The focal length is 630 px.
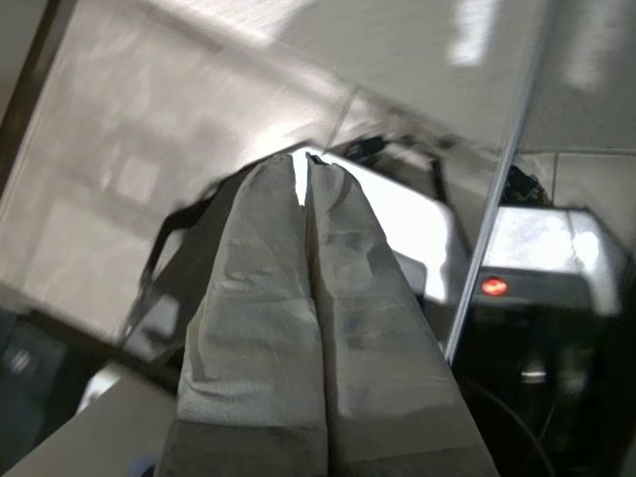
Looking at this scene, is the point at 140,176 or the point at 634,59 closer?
the point at 634,59

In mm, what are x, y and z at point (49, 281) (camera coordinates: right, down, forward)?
(-642, 104, 1436)

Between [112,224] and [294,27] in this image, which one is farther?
[112,224]

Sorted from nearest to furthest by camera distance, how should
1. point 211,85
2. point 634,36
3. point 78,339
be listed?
point 634,36
point 78,339
point 211,85

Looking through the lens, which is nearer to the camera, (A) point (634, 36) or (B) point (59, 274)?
(A) point (634, 36)

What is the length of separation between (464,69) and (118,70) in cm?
110.8

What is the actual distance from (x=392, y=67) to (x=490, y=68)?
52 millimetres

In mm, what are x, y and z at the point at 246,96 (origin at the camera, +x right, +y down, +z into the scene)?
(-147, -288, 1253)

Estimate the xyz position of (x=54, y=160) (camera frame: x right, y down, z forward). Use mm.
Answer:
(-604, -178, 1367)

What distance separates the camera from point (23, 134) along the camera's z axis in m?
1.360

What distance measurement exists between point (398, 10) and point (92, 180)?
1.151m

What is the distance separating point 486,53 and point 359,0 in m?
0.075

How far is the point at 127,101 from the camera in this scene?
1.305 metres

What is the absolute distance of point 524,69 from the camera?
0.346 m

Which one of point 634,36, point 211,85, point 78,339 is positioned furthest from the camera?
point 211,85

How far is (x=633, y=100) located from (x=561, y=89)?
3.5 centimetres

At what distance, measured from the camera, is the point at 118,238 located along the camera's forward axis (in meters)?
1.376

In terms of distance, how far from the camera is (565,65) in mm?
343

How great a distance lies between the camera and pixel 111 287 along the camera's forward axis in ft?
4.602

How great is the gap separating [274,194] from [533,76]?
279 mm

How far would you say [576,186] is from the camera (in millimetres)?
355

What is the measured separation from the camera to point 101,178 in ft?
4.444

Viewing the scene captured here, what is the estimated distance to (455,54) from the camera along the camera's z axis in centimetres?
35.0
